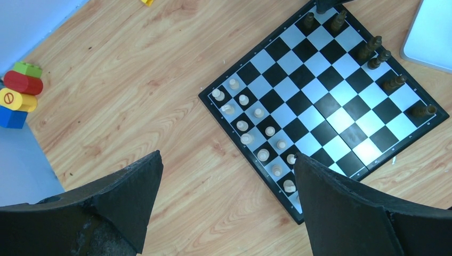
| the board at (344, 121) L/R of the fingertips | Right |
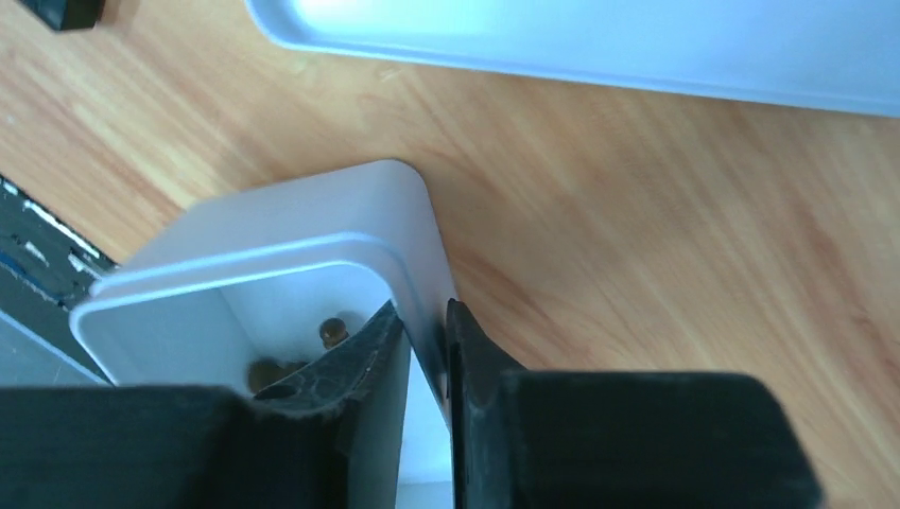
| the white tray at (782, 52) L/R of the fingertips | Right |
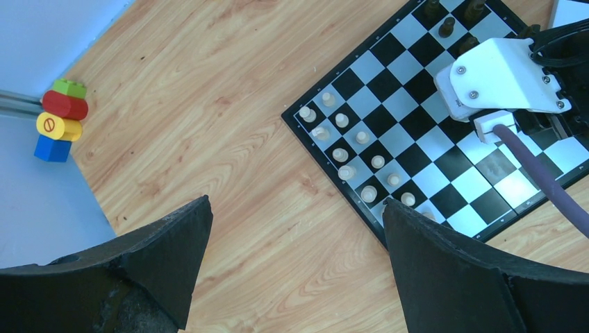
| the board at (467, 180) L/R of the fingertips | Right |
